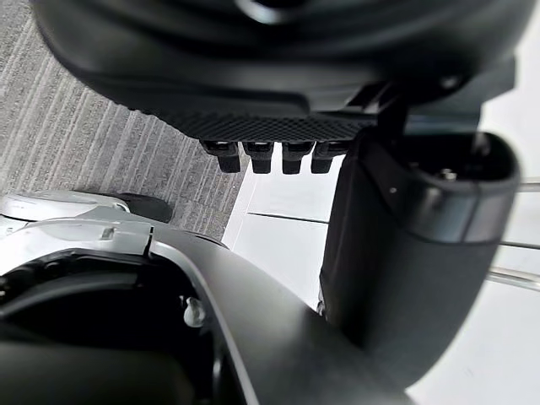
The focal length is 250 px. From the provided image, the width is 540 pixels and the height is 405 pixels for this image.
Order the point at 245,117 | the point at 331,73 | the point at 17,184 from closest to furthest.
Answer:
1. the point at 331,73
2. the point at 245,117
3. the point at 17,184

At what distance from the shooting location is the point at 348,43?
0.042 metres

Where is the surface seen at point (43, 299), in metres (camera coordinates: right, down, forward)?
(-0.065, 0.023, 0.068)

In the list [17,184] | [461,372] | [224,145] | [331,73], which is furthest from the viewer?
[17,184]

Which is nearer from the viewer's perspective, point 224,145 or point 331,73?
point 331,73

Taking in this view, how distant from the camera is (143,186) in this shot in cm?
56.7

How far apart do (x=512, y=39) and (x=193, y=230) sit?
645 millimetres

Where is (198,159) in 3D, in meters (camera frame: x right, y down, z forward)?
(-0.206, -0.142, 0.625)

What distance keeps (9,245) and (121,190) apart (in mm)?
528

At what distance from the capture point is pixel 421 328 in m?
0.053

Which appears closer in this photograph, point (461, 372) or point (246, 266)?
point (246, 266)

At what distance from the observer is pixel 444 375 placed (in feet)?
0.607

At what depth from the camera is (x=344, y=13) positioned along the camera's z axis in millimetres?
39

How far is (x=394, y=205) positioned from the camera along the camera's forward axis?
0.154 ft

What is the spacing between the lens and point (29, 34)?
454 mm

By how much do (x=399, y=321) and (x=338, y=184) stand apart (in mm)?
34

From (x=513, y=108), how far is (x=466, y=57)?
0.746 feet

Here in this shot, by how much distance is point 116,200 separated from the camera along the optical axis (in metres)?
0.511

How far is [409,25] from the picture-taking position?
0.039 metres

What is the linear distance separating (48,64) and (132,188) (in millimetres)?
273

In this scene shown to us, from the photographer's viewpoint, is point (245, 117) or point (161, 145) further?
point (161, 145)

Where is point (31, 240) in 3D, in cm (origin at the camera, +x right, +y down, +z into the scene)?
(-8.6, 0.8, 8.6)

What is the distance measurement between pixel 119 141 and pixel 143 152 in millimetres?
48
